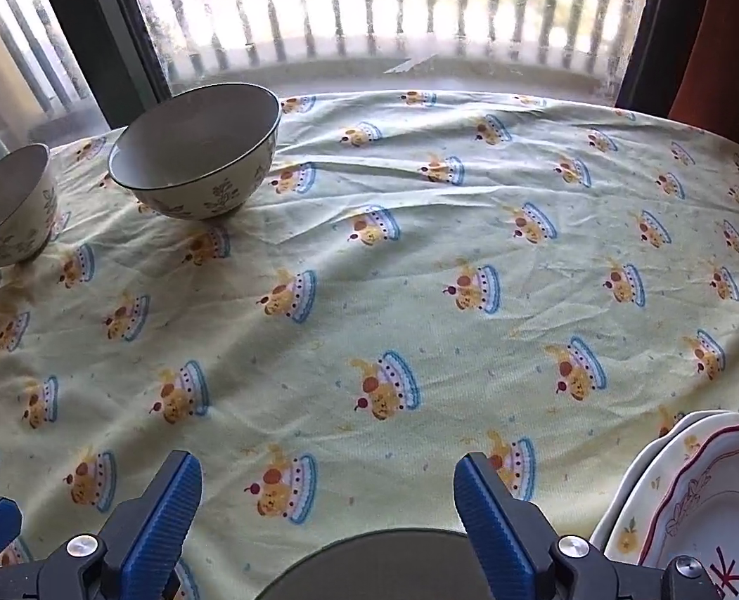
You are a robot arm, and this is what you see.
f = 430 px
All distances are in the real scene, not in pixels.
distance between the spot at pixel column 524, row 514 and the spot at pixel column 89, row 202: 41.2 cm.
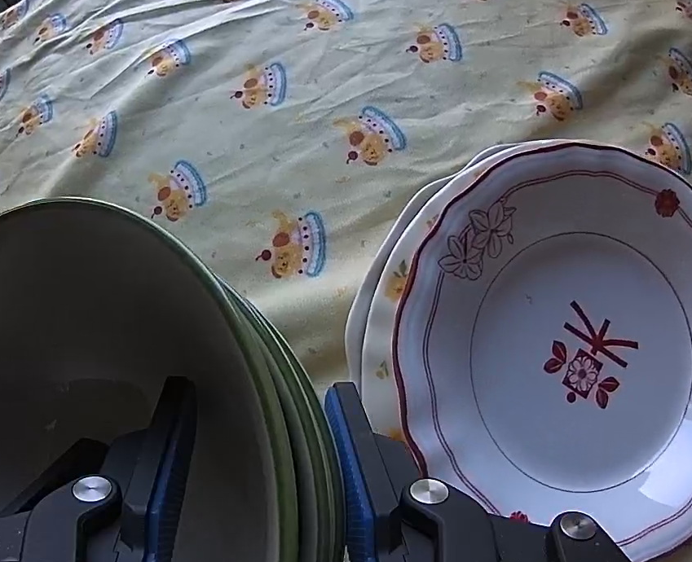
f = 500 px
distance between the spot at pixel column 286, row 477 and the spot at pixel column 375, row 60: 28.2 cm.
